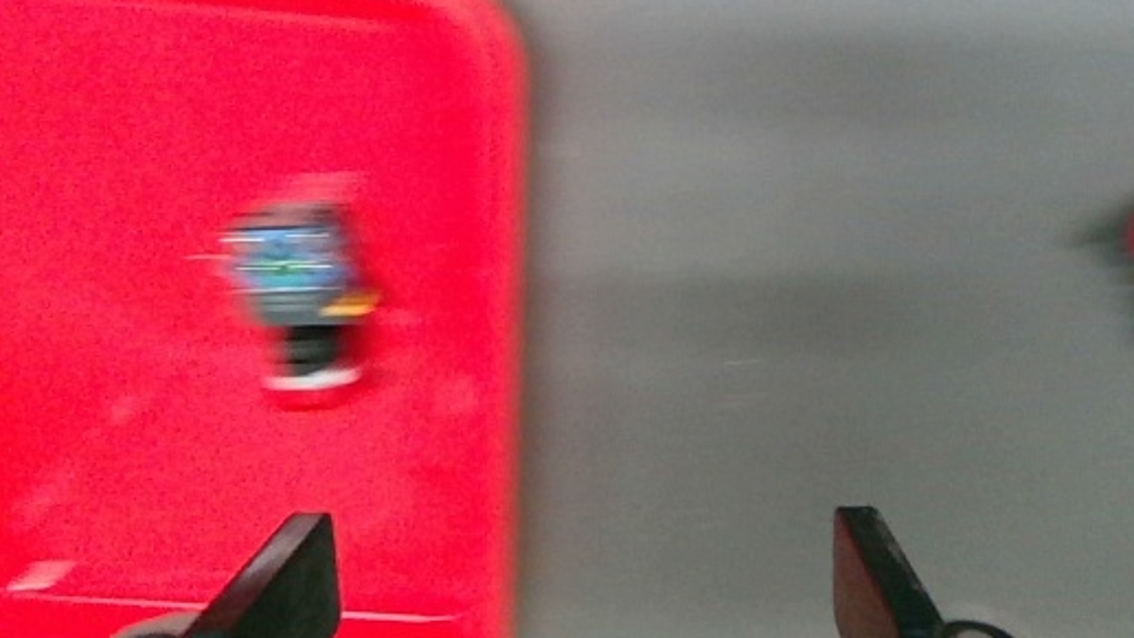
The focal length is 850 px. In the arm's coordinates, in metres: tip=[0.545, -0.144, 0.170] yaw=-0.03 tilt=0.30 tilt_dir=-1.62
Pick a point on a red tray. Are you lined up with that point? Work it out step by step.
Red tray: at (66, 147)
Where the gripper would land: (616, 232)
Offset right in the image ≈ -0.203 m
Offset up in the image ≈ 0.039 m
Image right, in the arm's axes = (cos(yaw), sin(yaw)) = (cos(-0.03), sin(-0.03)) = (1.000, -0.030)
Image up, in the arm's axes = (-sin(yaw), cos(yaw)) = (0.030, 1.000)
Move = offset right × image right + offset up × image up = -0.203 × (1.000, -0.030) + 0.039 × (0.030, 1.000) = (-0.202, 0.045) m
New position = tip + move = (0.545, -0.144) + (-0.202, 0.045) = (0.343, -0.099) m
Distance to move = √((-0.202)² + 0.045²) = 0.207 m
Lined up (within 0.02 m)? 0.207 ≥ 0.02, so no
